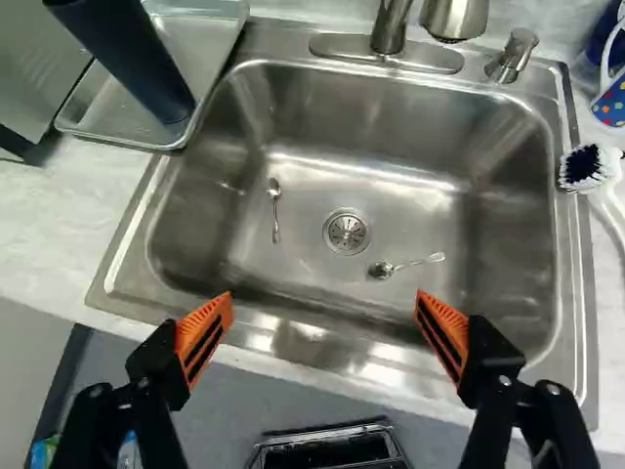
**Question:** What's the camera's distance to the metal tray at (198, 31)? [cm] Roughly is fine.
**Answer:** The depth is 43 cm.

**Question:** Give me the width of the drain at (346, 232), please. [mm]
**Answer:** Something like 105 mm.

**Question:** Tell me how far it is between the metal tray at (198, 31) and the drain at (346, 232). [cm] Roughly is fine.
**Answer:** It comes to 49 cm.

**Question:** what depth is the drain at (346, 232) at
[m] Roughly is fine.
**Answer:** 0.55 m, roughly.

